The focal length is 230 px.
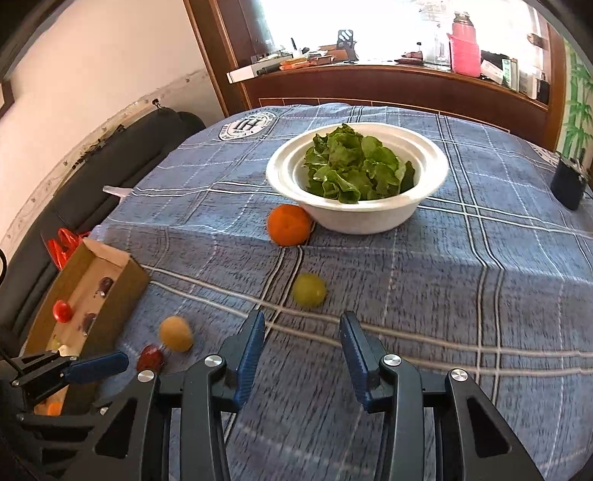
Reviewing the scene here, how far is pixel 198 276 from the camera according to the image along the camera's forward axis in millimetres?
194

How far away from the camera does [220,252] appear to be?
8.24 inches

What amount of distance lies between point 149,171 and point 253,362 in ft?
3.934

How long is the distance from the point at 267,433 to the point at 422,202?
0.732 feet

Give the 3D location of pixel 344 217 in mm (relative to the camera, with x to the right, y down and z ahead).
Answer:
(33, -16, 156)

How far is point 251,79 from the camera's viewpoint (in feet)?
2.754

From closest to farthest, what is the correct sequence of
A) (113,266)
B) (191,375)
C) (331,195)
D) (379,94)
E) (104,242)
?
(191,375), (331,195), (113,266), (104,242), (379,94)

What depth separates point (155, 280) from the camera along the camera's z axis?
8.08 inches

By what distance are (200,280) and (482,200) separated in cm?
28.7

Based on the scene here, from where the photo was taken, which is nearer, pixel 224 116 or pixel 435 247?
pixel 435 247

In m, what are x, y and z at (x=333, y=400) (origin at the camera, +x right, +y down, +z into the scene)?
(0.020, 0.088, 0.107)

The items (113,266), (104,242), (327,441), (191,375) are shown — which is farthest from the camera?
(104,242)

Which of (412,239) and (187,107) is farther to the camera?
(187,107)

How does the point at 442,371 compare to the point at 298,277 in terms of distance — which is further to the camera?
the point at 298,277

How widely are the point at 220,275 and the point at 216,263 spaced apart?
17mm

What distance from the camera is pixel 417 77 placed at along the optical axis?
425 mm

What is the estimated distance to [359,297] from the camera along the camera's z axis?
0.148m

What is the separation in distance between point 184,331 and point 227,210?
150 millimetres

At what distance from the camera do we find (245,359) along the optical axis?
0.078 meters

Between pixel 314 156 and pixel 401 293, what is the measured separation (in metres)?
0.134

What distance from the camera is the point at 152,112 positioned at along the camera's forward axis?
94.9cm

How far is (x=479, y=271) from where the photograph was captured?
0.415 feet

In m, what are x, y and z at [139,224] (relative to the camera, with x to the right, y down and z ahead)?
(-0.207, -0.024, 0.258)
